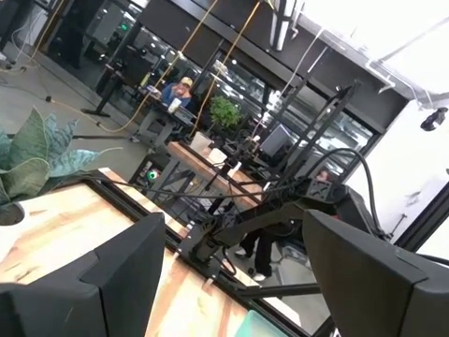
Does aligning the hand with the potted plant seen at (28, 163) involve moving right? Return a boolean.
=> false
Still short of the potted plant seen at (28, 163) after the jaws advance 36 cm straight ahead? Return a boolean.
=> false
